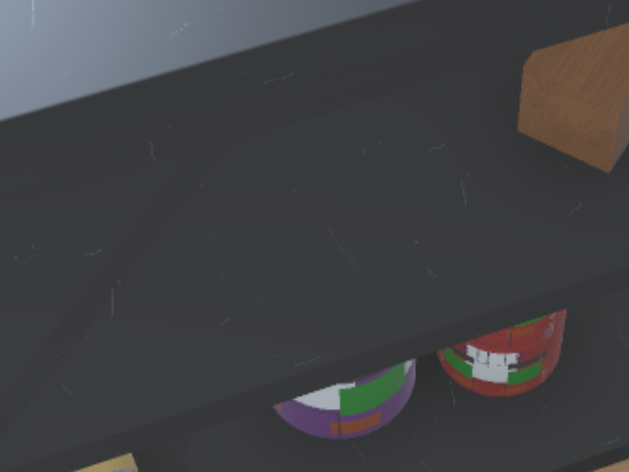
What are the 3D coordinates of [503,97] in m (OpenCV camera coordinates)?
(0.079, -0.058, 0.696)

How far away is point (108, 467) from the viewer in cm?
76.4

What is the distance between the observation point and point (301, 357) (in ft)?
2.076

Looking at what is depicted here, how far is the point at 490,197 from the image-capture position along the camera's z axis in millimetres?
669

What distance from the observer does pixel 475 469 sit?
0.791m

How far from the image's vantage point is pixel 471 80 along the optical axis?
2.303 ft

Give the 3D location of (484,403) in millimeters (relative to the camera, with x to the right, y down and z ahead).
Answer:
(82, 80, 809)

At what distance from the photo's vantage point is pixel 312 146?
0.686m

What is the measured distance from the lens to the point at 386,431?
80.3cm

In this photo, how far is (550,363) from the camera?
31.45 inches

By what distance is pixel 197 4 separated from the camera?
506mm
